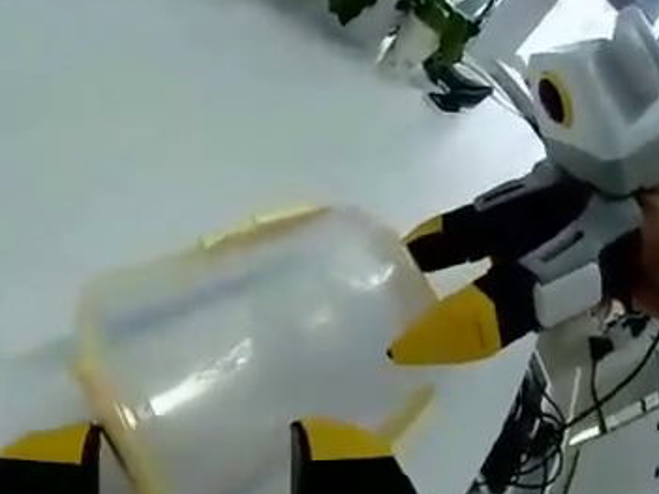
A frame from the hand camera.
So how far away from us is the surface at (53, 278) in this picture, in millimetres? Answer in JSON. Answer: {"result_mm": 166}
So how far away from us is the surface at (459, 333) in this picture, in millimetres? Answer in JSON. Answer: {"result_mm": 169}
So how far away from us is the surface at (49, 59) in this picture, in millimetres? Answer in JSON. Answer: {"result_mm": 234}
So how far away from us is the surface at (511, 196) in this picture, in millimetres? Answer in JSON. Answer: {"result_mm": 217}
